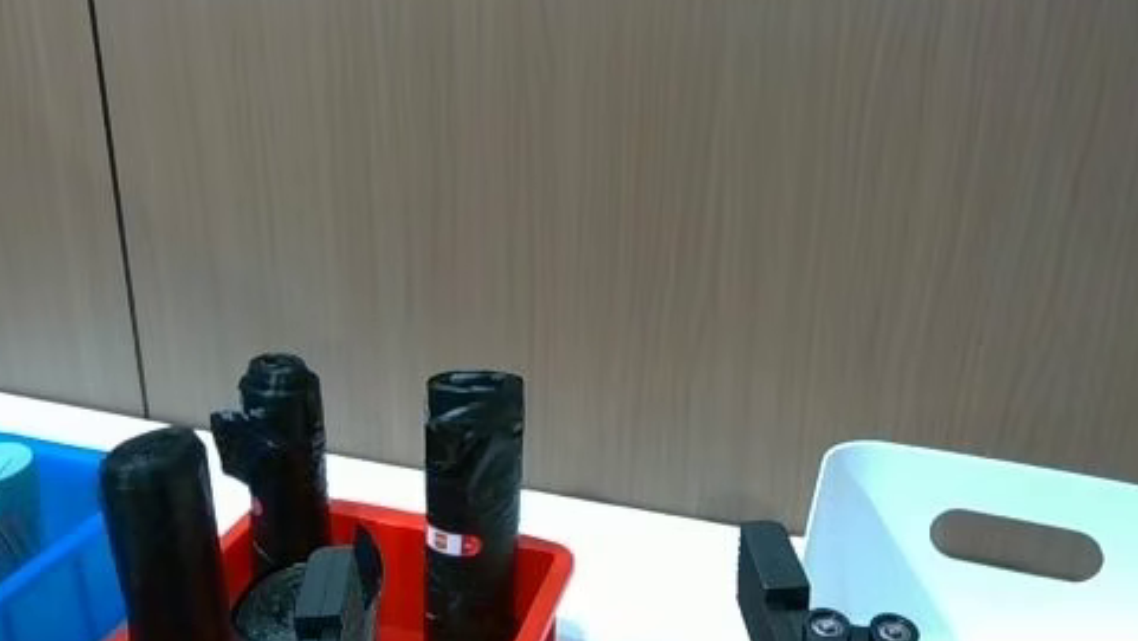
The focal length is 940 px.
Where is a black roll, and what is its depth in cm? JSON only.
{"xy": [471, 405], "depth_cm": 42.1}
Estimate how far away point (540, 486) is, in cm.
65.9
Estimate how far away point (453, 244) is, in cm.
62.3
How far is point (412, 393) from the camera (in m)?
0.667
